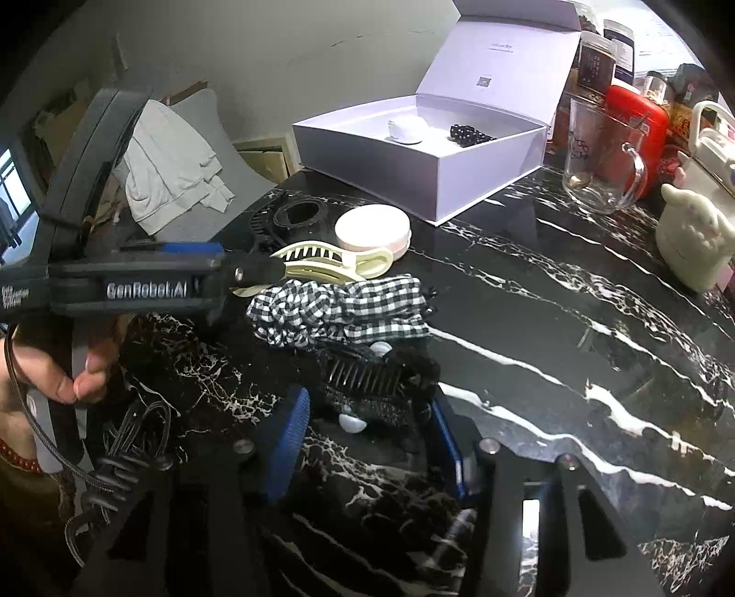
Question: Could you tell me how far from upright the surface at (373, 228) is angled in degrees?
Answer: 89

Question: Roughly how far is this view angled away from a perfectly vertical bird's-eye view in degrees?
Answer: 41

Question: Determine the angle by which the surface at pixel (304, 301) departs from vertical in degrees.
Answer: 67

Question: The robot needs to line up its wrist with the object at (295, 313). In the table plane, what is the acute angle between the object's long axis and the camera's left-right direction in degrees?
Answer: 0

